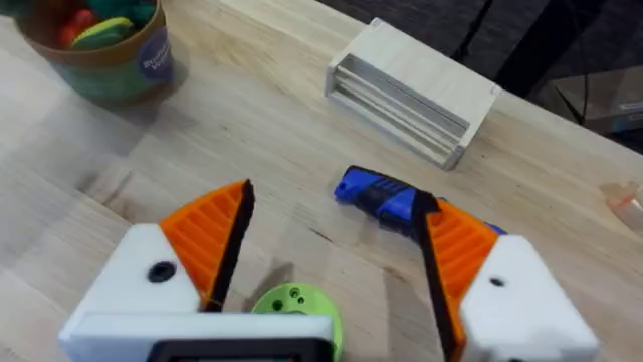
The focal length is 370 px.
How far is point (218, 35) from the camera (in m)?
0.506
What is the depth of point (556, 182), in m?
0.448
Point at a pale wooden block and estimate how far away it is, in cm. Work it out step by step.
Position in the image: (414, 91)
Opposite edges: (341, 51), (476, 131)
Size in pixels = sqrt((476 - 341)**2 + (131 - 51)**2) = 157 px
True size ~ 18.1 cm
Depth = focal length * true size / size in pixels = 370 * 18.1 / 157 = 42.7 cm
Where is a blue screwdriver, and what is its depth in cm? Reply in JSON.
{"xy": [387, 196], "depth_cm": 37.8}
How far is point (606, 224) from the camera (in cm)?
42.8
